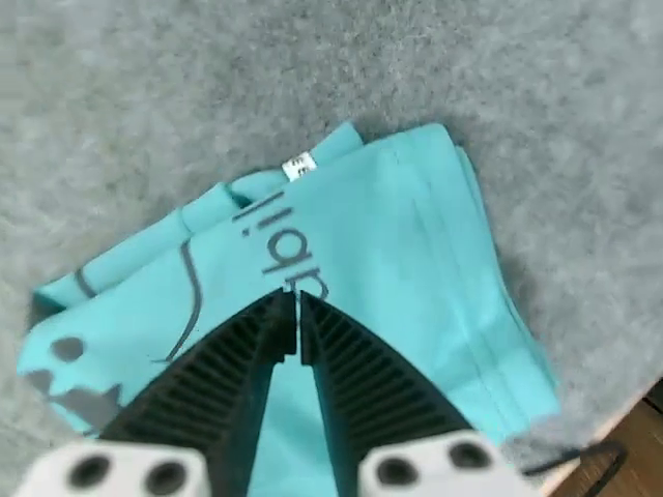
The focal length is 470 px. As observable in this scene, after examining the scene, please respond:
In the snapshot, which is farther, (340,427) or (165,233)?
(165,233)

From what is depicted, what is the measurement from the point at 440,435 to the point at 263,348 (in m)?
0.044

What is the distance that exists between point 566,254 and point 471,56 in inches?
3.12

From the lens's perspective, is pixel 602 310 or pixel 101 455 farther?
pixel 602 310

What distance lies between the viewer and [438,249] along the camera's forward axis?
0.557 ft

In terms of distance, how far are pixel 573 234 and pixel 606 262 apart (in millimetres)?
17

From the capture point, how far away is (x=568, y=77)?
0.157 meters

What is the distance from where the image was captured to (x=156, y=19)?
157 mm

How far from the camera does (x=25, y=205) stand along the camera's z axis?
175mm

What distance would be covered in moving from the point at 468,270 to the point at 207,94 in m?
0.111

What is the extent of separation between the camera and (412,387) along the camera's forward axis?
9.4 centimetres

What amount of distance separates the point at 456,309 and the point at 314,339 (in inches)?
3.24

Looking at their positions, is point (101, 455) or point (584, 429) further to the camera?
point (584, 429)

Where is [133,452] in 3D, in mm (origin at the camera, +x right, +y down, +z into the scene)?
(-31, 34, 76)

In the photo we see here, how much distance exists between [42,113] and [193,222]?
0.065m

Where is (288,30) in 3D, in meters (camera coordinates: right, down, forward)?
(-0.012, -0.069, 0.156)

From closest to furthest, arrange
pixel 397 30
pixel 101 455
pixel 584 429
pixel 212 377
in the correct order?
pixel 101 455, pixel 212 377, pixel 397 30, pixel 584 429

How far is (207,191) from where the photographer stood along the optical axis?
0.560 ft

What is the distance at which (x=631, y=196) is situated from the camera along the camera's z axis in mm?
167

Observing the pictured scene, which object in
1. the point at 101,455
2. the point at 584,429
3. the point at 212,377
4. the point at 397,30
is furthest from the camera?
the point at 584,429

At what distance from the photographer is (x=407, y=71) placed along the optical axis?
156 mm

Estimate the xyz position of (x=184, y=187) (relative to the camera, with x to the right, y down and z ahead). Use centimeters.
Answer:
(-5.1, -1.9, 17.1)

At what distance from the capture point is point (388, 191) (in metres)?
0.163
